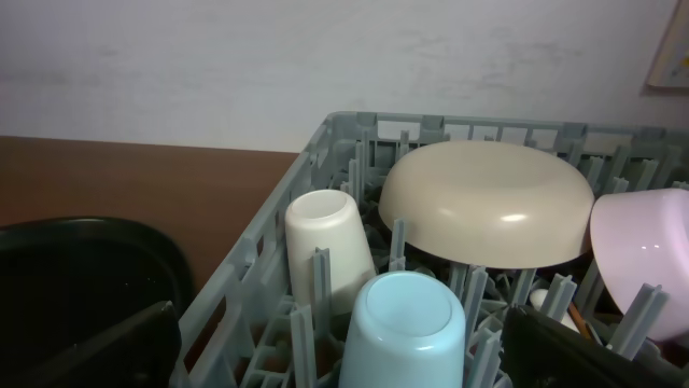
Relative to my gripper, is the cream plate at (486,199) on the left or the right? Answer: For the cream plate at (486,199), it's right.
Relative to my gripper, is the grey dishwasher rack at (269,233) on the left or the right? Answer: For the grey dishwasher rack at (269,233), it's left.
Relative to my gripper, is the big round black tray at (74,268) on the left or the right? Answer: For the big round black tray at (74,268), it's left.
How much approach distance remains between the fingertips and the grey dishwasher rack at (269,233)? Answer in inches. Answer: The grey dishwasher rack at (269,233): 6.6 inches.
Would the cream plate at (486,199) remain out ahead of the end effector after it moves 20 inches forward? Answer: nope
Tell me whether the jaws would still fall short of the big round black tray at (74,268) once pushed 4.5 inches along their axis. Answer: yep
